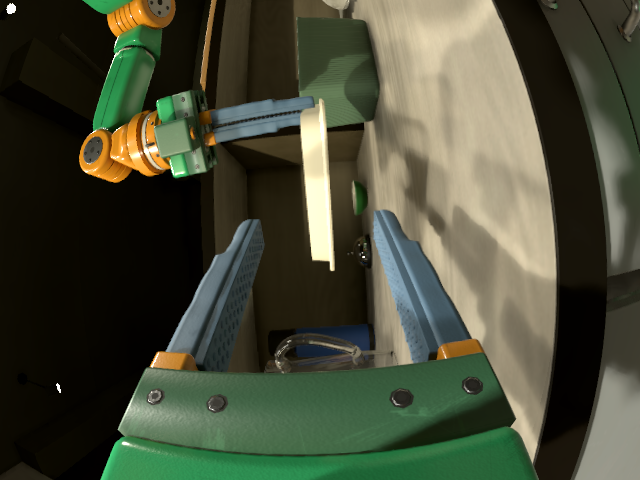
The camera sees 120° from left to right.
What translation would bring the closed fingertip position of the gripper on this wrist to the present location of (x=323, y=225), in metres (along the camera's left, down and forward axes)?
(-0.004, -0.004, 0.053)

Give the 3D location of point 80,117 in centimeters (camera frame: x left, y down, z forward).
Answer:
(229.7, -117.5, 214.5)

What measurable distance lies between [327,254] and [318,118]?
10.0 centimetres

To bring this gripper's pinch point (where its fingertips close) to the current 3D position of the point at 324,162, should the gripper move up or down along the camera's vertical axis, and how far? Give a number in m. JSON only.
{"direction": "up", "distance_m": 0.044}

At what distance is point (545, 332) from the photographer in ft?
0.349

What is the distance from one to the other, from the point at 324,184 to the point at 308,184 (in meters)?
0.011

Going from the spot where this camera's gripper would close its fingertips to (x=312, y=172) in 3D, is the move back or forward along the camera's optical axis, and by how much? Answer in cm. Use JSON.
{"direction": "forward", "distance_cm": 3.6}

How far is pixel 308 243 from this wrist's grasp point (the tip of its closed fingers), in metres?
0.714

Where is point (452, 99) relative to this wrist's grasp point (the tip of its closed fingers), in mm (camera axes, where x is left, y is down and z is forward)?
(-95, -93, 20)

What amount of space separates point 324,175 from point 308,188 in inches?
0.58

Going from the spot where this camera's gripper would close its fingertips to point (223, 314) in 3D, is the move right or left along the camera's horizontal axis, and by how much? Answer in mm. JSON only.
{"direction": "left", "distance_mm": 31}

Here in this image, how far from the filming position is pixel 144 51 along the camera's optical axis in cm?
27.5

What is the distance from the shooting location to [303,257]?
88.0 centimetres

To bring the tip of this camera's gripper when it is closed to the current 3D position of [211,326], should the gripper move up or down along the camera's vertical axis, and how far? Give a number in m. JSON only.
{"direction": "down", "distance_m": 0.034}

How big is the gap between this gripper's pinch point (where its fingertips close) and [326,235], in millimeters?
57

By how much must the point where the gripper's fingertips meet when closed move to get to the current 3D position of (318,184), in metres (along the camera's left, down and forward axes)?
(0.000, -0.032, 0.039)

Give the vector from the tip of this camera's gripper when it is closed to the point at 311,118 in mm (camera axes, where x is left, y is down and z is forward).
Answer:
(4, -74, 24)

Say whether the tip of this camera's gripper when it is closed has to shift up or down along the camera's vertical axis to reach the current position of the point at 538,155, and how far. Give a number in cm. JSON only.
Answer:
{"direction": "up", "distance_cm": 3.0}

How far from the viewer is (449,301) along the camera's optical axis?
91mm

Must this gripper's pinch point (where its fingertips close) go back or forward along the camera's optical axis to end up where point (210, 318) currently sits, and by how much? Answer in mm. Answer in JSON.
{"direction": "back", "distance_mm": 74}
